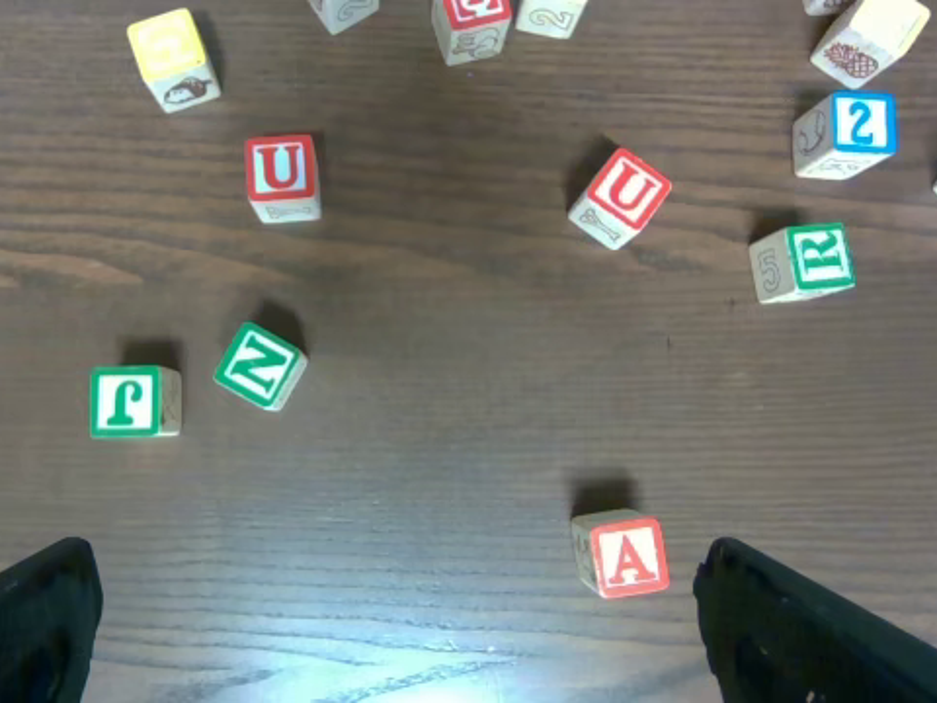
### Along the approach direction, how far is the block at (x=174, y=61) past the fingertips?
~248 millimetres

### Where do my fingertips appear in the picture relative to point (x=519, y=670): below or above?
above

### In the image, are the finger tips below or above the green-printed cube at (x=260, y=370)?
below

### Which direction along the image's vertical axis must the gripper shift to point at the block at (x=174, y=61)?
up

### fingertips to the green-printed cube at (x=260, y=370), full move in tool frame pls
56 millimetres left, 55 millimetres down and 171 millimetres forward

